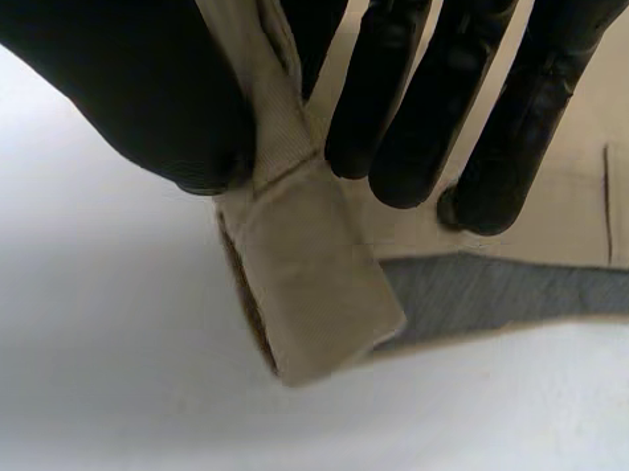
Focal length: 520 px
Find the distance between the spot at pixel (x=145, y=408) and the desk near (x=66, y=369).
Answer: 3.0 centimeters
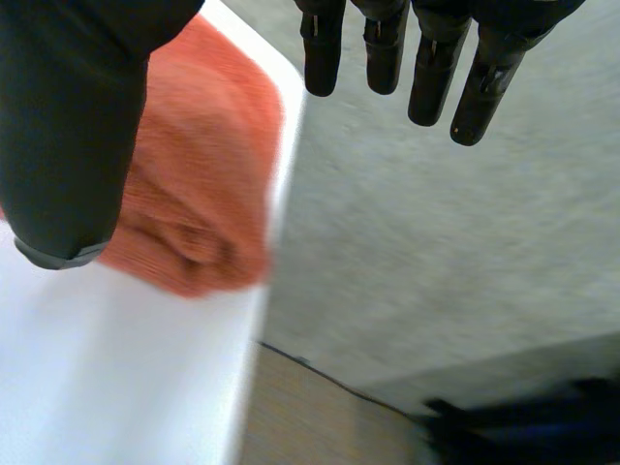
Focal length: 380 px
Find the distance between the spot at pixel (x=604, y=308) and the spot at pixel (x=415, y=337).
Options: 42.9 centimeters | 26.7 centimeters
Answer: 42.9 centimeters
